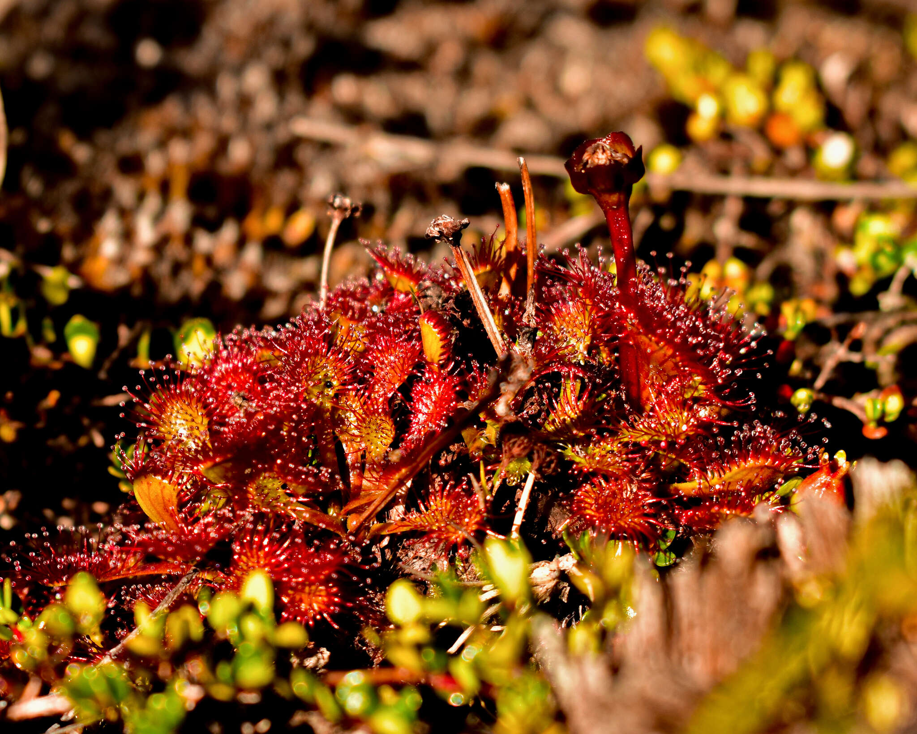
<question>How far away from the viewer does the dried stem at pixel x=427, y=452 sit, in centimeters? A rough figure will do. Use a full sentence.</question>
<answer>Seen from the camera, the dried stem at pixel x=427, y=452 lies at a depth of 7 centimetres.</answer>
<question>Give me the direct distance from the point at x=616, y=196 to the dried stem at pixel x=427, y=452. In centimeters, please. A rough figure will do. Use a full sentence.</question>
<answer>As the crow flies, the point at x=616, y=196 to the dried stem at pixel x=427, y=452 is 2 centimetres.</answer>
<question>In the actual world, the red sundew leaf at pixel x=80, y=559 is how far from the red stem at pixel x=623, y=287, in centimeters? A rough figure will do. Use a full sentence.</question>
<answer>The estimated distance from the red stem at pixel x=623, y=287 to the red sundew leaf at pixel x=80, y=559 is 4 centimetres.</answer>
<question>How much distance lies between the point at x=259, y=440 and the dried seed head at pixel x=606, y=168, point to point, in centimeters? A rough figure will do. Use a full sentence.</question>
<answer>In the real scene, the point at x=259, y=440 and the dried seed head at pixel x=606, y=168 are separated by 3 centimetres, point to point.</answer>
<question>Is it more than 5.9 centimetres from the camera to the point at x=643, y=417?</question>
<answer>Yes</answer>
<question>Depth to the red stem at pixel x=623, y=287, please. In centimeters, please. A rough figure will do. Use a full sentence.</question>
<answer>The red stem at pixel x=623, y=287 sits 8 centimetres from the camera.</answer>
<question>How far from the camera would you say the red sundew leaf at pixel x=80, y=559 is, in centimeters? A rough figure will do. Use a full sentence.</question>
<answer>The range from the camera to the red sundew leaf at pixel x=80, y=559 is 8 centimetres.</answer>
